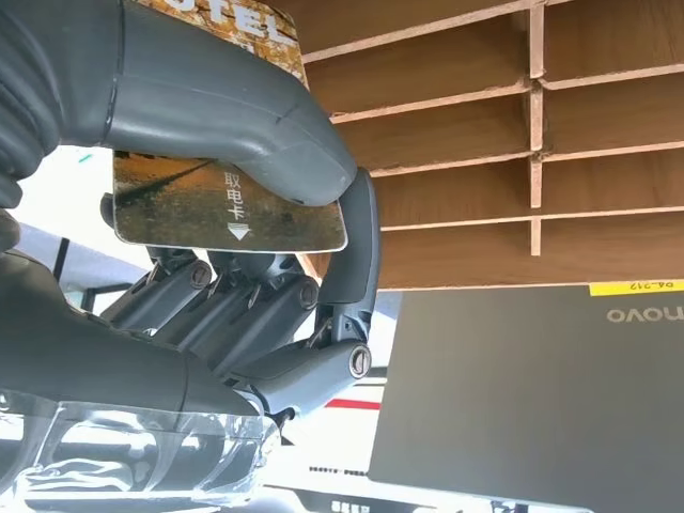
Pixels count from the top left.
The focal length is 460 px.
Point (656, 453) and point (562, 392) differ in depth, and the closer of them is point (656, 453).
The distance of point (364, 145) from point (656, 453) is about 22.2cm.
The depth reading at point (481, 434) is 28.0cm.
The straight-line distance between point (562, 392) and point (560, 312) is 5.8cm.
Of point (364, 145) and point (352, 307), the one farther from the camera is point (364, 145).
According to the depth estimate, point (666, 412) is 25.1cm from the camera.
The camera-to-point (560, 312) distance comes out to 31.1cm.
